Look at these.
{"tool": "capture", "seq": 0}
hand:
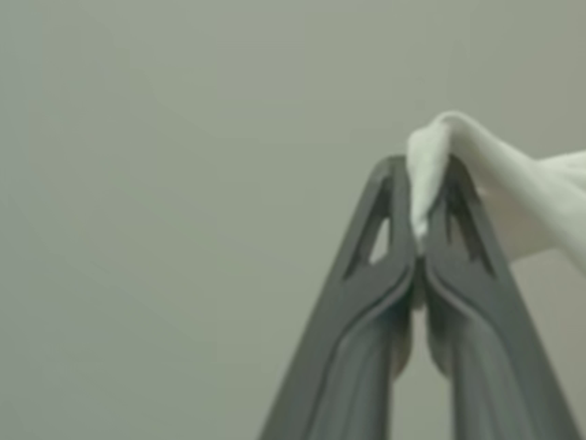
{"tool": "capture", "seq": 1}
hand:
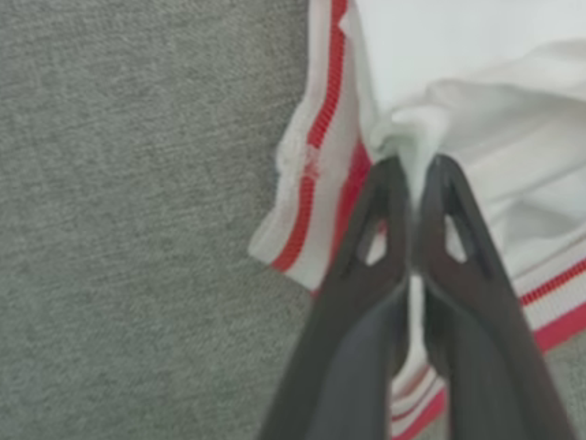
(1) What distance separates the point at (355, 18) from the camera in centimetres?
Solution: 12.5
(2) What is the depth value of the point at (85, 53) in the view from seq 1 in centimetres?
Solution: 14.0
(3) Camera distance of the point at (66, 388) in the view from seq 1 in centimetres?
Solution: 15.0
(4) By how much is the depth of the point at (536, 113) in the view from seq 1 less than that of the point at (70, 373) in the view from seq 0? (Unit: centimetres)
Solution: 30.8
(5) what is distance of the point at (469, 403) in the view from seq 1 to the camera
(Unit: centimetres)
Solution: 6.9
